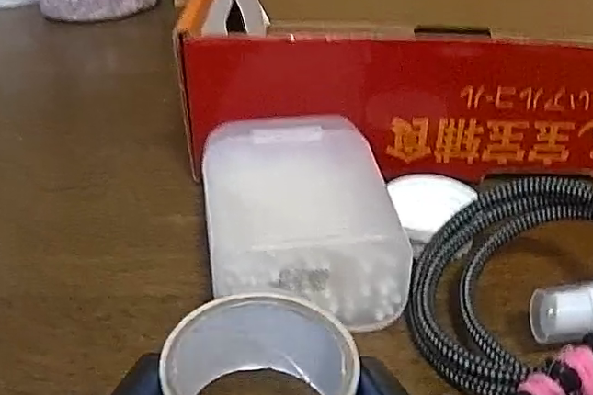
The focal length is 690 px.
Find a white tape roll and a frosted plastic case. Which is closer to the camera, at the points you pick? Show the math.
White tape roll: pixel (233, 333), depth ≈ 16.1 cm
Frosted plastic case: pixel (300, 213), depth ≈ 22.6 cm
Compare the depths: 16.1 < 22.6
Closer to the camera: white tape roll
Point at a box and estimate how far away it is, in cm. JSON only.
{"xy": [473, 63], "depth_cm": 27.6}
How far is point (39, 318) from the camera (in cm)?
24.2
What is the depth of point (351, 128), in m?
0.271
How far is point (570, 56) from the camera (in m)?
0.270
